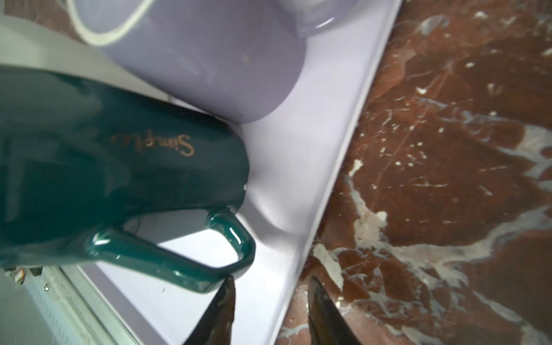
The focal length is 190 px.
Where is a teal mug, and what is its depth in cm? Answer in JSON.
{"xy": [108, 156], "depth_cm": 7.0}
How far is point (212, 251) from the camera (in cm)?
15.7
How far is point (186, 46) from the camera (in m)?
0.070
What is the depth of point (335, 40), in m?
0.118
